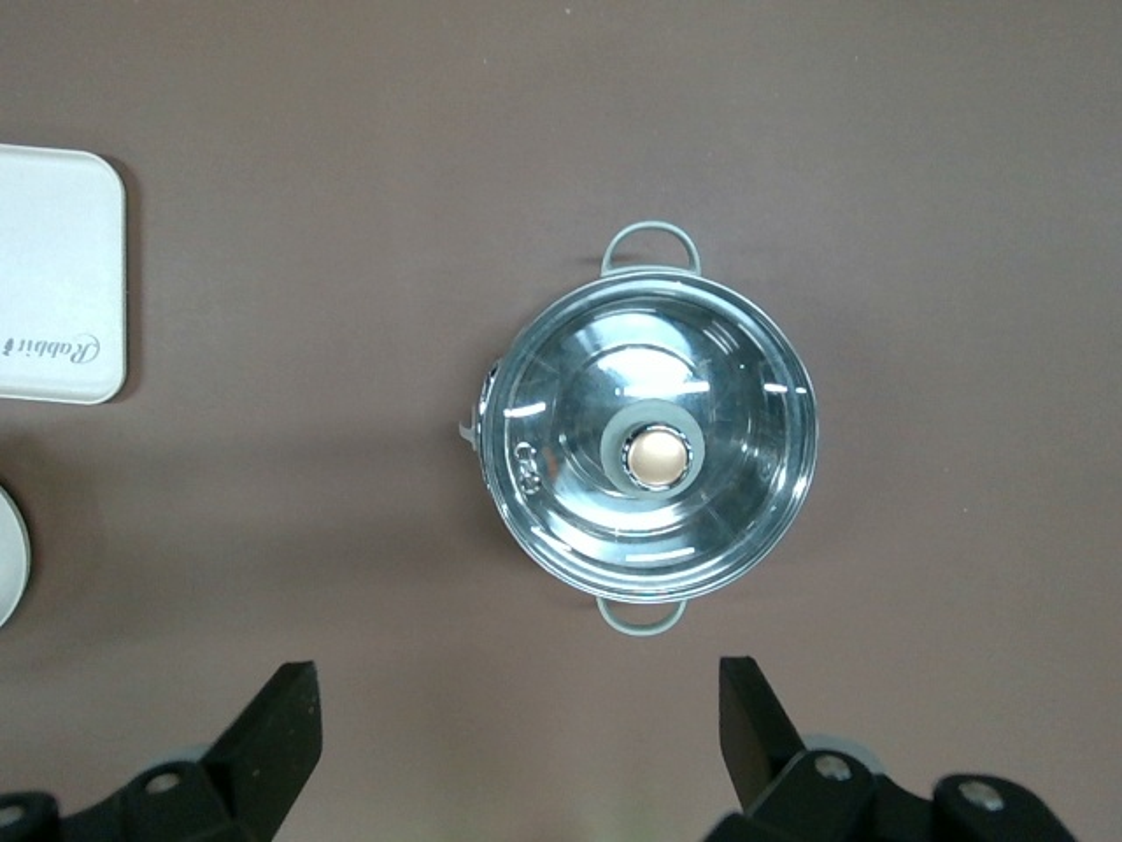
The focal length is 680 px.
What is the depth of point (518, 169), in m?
0.59
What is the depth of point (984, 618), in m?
0.65
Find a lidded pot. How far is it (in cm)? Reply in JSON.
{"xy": [653, 453], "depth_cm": 43.6}
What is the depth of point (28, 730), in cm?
67.3
